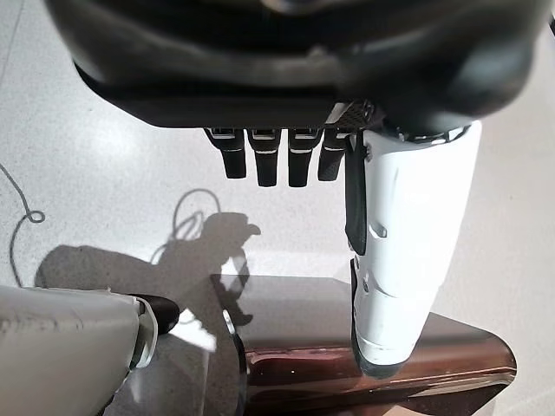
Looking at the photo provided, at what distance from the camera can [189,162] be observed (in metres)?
0.593

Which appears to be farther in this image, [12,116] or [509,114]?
[509,114]

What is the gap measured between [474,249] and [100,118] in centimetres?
92.9

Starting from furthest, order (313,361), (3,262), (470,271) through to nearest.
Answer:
(470,271) → (3,262) → (313,361)

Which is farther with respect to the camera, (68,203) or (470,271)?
(470,271)

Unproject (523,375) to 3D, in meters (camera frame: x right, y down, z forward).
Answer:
(0.584, 0.423, 0.690)

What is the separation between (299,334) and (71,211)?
0.484m

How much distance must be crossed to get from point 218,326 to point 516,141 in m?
1.032

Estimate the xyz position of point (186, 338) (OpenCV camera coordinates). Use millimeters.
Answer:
(-176, 234, 492)

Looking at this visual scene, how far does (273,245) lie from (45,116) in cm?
50.4

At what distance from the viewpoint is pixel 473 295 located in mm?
701

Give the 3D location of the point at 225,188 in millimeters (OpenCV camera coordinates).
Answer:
(-131, -34, 602)

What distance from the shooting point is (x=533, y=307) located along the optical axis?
76.3 cm

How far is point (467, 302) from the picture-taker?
0.690 meters

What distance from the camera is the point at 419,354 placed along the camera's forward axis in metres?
0.228

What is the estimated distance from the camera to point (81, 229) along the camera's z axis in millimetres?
490

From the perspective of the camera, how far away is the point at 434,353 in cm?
23.3

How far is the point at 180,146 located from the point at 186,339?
37.9 cm

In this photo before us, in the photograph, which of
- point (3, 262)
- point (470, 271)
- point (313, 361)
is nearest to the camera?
point (313, 361)

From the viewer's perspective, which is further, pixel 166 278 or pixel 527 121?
pixel 527 121

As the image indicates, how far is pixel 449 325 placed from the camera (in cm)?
28.4

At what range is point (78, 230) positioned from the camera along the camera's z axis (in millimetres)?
488

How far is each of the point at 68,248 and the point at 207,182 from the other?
0.865 ft
